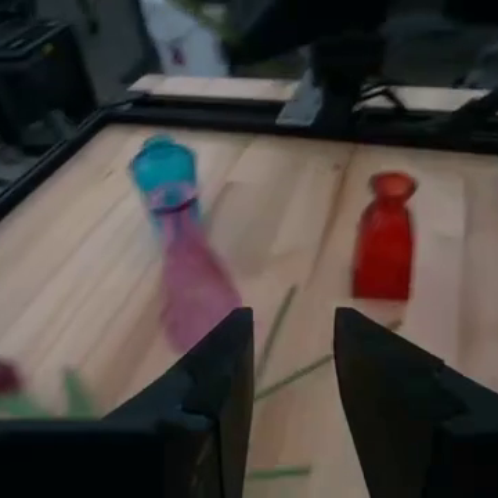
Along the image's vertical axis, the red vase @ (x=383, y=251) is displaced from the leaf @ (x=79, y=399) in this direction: up.
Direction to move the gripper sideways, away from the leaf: right.
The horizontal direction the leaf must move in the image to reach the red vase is right.
